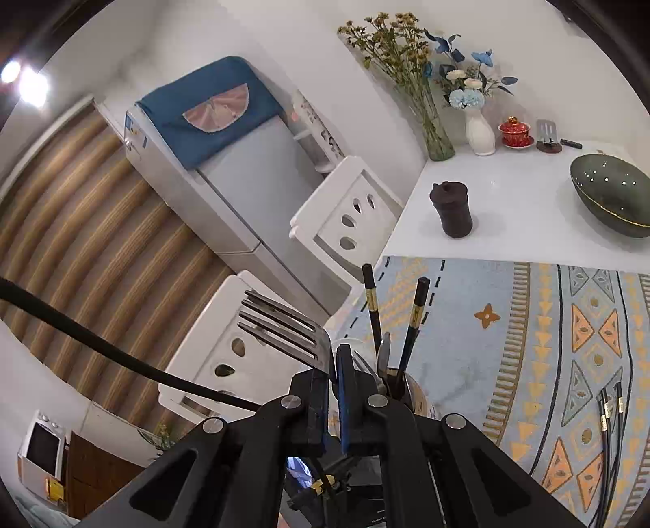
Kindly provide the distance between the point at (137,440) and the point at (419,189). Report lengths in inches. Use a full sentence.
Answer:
The actual distance between the point at (137,440) and the point at (419,189) is close to 80.0 in.
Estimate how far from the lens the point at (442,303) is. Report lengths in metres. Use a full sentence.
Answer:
The z-distance from the camera to the point at (442,303) is 0.390 m.
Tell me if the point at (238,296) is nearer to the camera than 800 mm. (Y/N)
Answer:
Y.
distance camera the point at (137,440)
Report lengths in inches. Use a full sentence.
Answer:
Along the camera's viewing axis, the point at (137,440) is 41.2 in out.
